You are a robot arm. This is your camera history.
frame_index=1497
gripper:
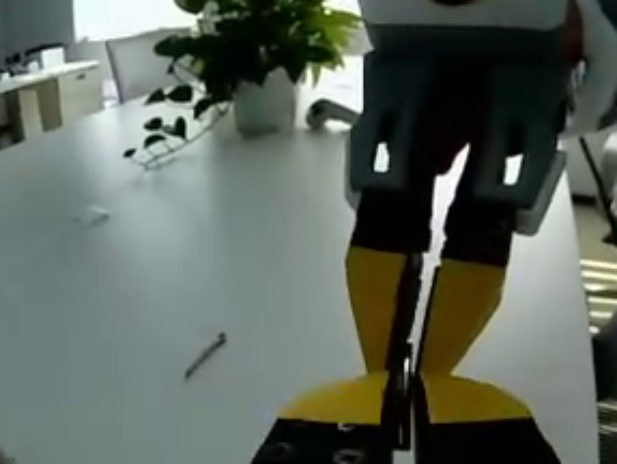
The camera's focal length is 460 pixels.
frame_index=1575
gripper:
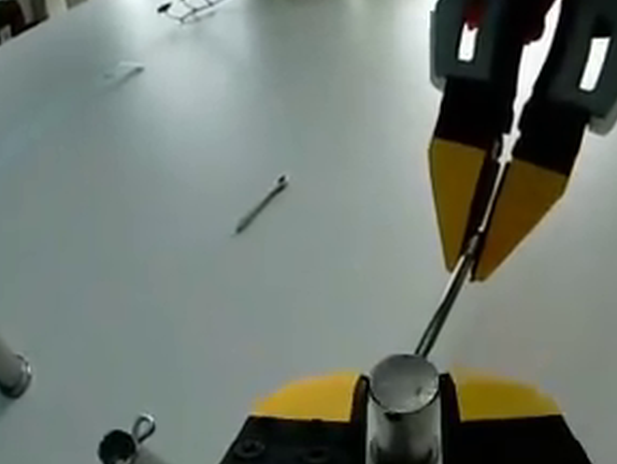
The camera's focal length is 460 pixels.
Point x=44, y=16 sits 2985 millimeters from the camera.
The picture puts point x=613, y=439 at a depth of 145 millimeters.
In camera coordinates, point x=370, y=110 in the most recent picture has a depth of 360 millimeters.
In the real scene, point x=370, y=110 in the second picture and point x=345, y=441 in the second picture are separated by 314 millimeters, point to point.
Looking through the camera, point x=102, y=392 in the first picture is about 305 millimeters away.
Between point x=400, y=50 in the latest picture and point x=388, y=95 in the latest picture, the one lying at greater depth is point x=400, y=50 in the latest picture.
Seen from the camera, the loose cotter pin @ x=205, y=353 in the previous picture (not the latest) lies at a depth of 342 millimeters.
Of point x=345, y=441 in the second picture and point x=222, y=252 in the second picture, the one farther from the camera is point x=222, y=252 in the second picture.
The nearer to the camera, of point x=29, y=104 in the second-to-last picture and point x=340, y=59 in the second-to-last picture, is point x=340, y=59 in the second-to-last picture.
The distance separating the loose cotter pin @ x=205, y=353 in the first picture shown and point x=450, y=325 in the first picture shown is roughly 253 millimeters.
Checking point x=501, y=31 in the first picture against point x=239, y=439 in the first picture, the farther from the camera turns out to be point x=239, y=439 in the first picture.
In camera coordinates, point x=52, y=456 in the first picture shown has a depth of 247 millimeters.
